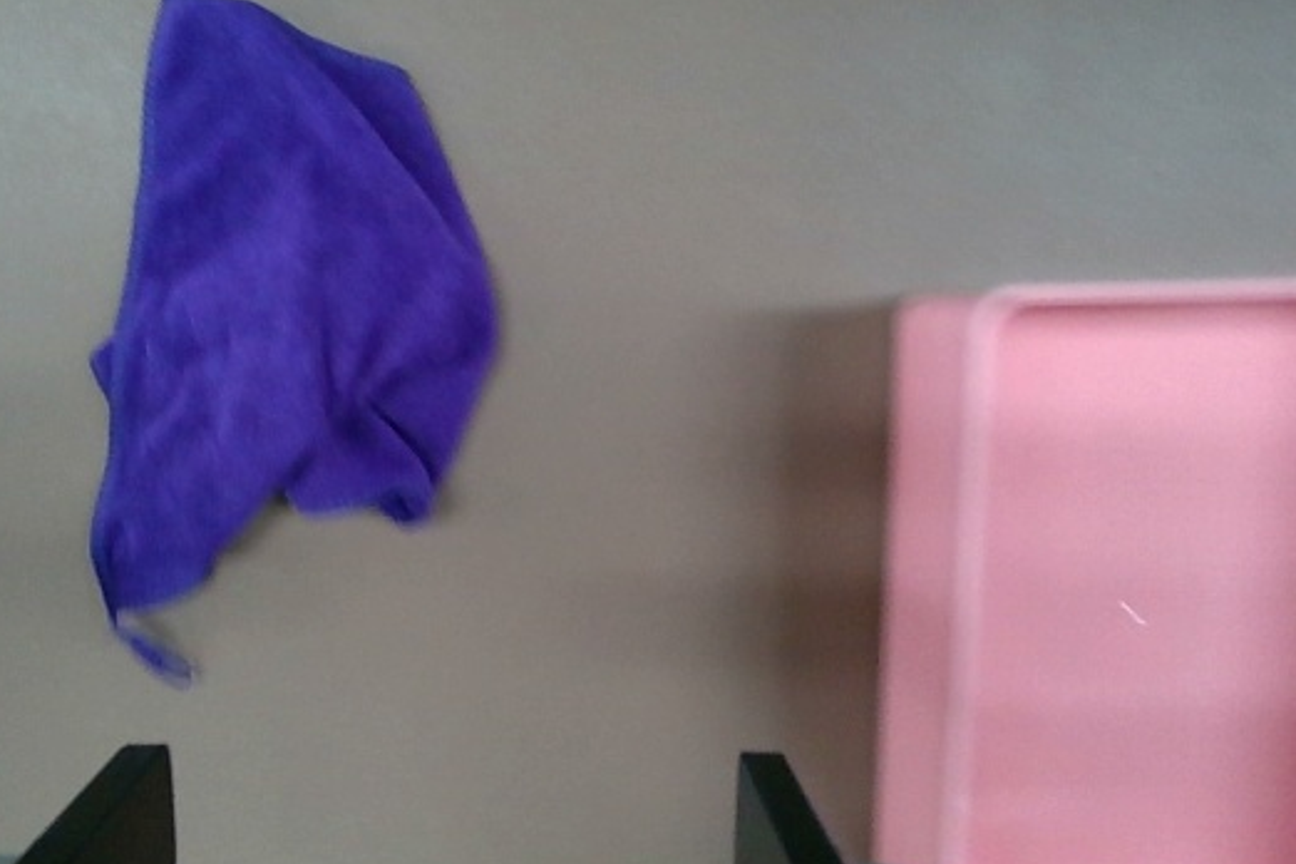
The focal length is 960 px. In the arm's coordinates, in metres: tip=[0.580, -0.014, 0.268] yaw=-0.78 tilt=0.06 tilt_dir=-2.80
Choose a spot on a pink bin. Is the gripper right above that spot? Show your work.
Pink bin: at (1098, 659)
Going straight down, the gripper lands at: (512, 453)
Offset right in the image ≈ 0.269 m
Offset up in the image ≈ -0.098 m
Image right, in the arm's axes = (cos(yaw), sin(yaw)) = (cos(-0.78), sin(-0.78)) = (0.711, -0.703)
Image up, in the arm's axes = (-sin(yaw), cos(yaw)) = (0.703, 0.711)
Move = offset right × image right + offset up × image up = 0.269 × (0.711, -0.703) + (-0.098) × (0.703, 0.711) = (0.122, -0.259) m
Goal = tip + move = (0.580, -0.014) + (0.122, -0.259) = (0.702, -0.273) m
Length of the move = √(0.122² + (-0.259)²) = 0.286 m
Lined up (within 0.02 m)? 0.286 ≥ 0.02, so no
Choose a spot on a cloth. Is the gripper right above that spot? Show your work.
Cloth: at (299, 353)
Going straight down, the gripper lands at: (512, 453)
Offset right in the image ≈ -0.086 m
Offset up in the image ≈ 0.049 m
Image right, in the arm's axes = (cos(yaw), sin(yaw)) = (cos(-0.78), sin(-0.78)) = (0.711, -0.703)
Image up, in the arm's axes = (-sin(yaw), cos(yaw)) = (0.703, 0.711)
Move = offset right × image right + offset up × image up = -0.086 × (0.711, -0.703) + 0.049 × (0.703, 0.711) = (-0.027, 0.095) m
Goal = tip + move = (0.580, -0.014) + (-0.027, 0.095) = (0.553, 0.081) m
Length of the move = √((-0.027)² + 0.095²) = 0.099 m
Lined up (within 0.02 m)? 0.099 ≥ 0.02, so no
